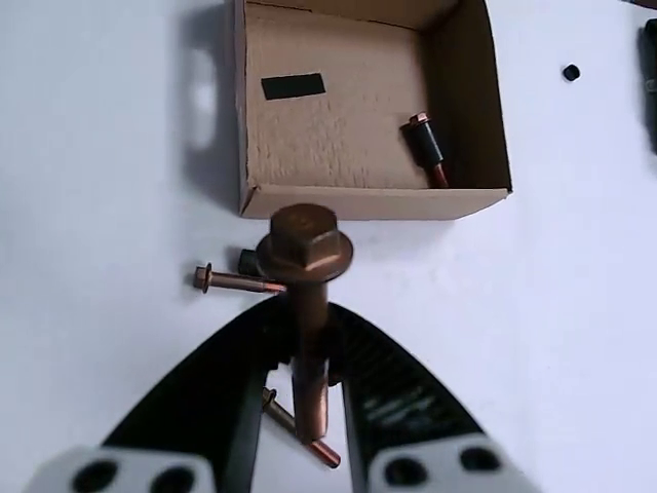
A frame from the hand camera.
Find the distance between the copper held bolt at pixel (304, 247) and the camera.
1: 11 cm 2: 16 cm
1: 11 cm

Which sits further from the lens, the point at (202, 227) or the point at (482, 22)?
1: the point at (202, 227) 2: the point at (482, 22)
2: the point at (482, 22)

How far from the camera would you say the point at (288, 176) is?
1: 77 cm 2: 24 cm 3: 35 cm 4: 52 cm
3: 35 cm

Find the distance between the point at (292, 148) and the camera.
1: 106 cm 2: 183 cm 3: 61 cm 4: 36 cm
4: 36 cm

